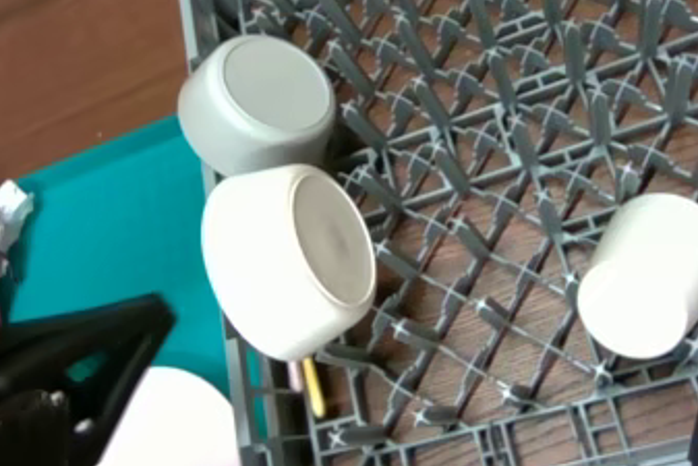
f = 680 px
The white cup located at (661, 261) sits 294 millimetres from the gripper's fingertips.
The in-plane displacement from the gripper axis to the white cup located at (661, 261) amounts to 146 millimetres right and 111 millimetres down.
